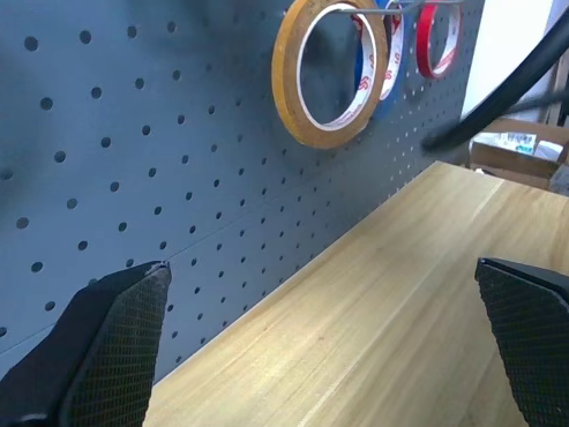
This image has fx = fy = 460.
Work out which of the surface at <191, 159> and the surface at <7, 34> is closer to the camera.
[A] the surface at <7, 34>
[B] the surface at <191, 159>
A
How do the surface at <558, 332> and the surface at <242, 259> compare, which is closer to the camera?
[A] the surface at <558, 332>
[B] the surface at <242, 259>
A
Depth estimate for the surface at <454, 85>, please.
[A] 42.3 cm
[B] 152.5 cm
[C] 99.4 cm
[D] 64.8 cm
D
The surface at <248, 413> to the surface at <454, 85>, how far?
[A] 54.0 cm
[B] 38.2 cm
A
